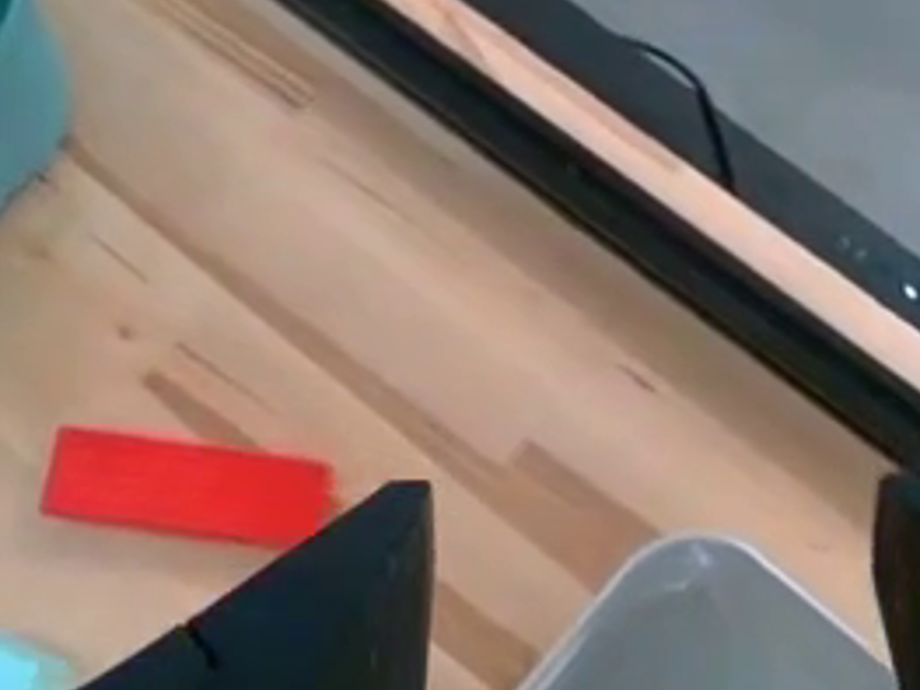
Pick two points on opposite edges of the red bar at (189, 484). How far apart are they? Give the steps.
Actual span ≈ 2.8 cm
Opposite edges: (182, 535), (194, 448)
Apparent span = √((194 - 182)² + (535 - 448)²) = 88 px
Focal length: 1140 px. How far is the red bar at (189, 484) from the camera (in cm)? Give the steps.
Depth = focal length × actual span / apparent span = 1140 × 2.8 / 88 = 36.3 cm
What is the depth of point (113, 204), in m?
0.41
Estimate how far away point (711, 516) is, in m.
0.38
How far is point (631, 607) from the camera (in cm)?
36.2
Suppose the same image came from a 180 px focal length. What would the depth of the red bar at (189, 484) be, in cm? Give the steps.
Depth = focal length × actual span / apparent span = 180 × 2.8 / 88 = 5.7 cm
